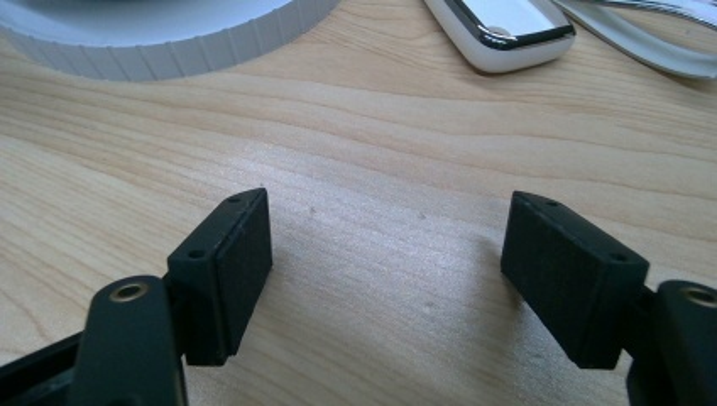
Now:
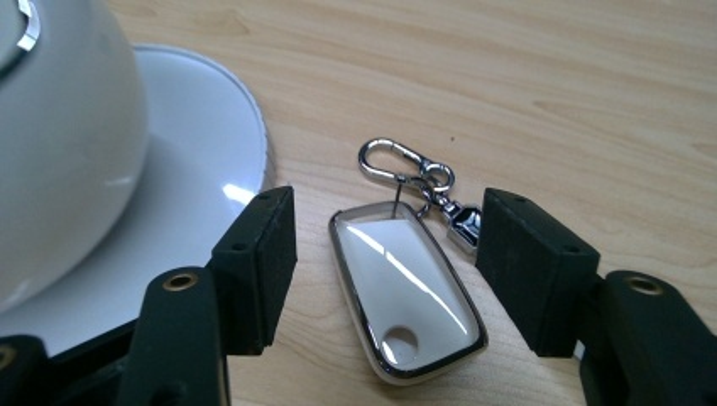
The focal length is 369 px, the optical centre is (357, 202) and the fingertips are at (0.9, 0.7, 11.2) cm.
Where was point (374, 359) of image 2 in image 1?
[474, 43]
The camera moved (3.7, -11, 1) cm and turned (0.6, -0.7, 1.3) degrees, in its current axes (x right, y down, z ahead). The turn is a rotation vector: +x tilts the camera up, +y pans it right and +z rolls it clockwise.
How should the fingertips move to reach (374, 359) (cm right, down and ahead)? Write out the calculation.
Match in image 1: (474, 43)
Lens distortion: small
With the camera's turn undone = (474, 43) rotated by (-0.6, 0.7, -1.3) degrees = (475, 44)
Disparity in y = 44 - 359 = -315 px
Pixels from centre = 44 - 202 = -158 px
Depth = (focal length · move down - pixels from centre · move ahead) / disparity = (369 · (-11) - (-158) · 1) / (-315) = (-4059 - (-158)) / (-315) = -3901 / (-315) = 12.4 cm
Right of the camera = (x - centre x) · depth / focal length = (374 - 357) · 12.4 / 369 = 0.6 cm
Down from the camera = (y - centre y) · depth / focal length = (359 - 202) · 12.4 / 369 = 5.3 cm
Offset = (right, down, depth) - fingertips = (0.6, 5.3, 12.4) - (0.9, 0.7, 11.2) = (-0.3, 4.6, 1.2) cm
Would the fingertips close on that exact spot? no
